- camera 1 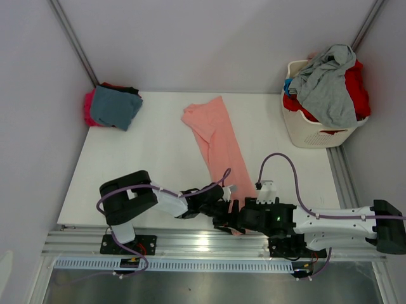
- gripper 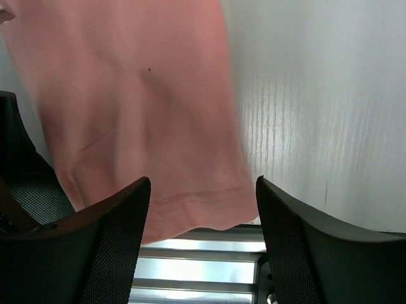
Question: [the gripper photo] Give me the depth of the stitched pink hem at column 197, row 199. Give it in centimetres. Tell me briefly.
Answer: Its depth is about 19.4 centimeters.

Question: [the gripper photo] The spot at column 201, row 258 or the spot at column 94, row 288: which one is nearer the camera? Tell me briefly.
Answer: The spot at column 94, row 288, by the look of it.

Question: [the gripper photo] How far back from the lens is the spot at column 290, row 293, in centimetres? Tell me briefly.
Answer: Around 9.1 centimeters.

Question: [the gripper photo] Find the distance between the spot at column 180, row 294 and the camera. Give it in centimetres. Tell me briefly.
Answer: 21.3 centimeters.

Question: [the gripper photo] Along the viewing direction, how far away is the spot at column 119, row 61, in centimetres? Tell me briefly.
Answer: The camera is 17.5 centimeters from the spot at column 119, row 61.

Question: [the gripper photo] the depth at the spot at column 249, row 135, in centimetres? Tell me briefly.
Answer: About 18.7 centimeters.

